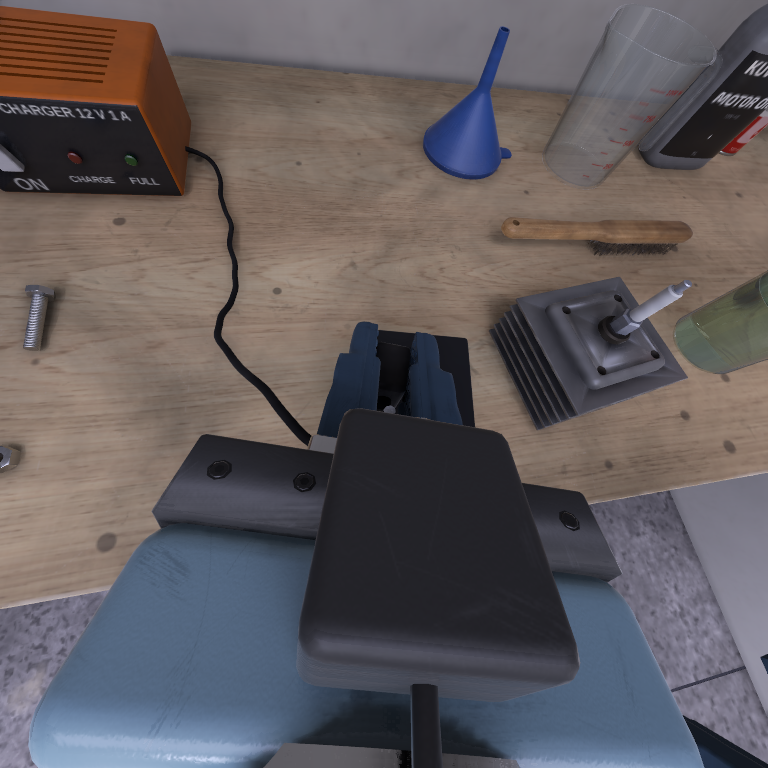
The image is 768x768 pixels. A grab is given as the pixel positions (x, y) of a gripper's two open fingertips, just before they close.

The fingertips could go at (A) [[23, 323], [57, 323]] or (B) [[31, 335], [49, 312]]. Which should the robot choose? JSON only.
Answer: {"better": "A", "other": "too_narrow"}

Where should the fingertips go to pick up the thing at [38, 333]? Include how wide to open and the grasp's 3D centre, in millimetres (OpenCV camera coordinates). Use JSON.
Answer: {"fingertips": [[19, 320], [60, 321]], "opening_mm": 31, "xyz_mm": [-300, -55, 273]}

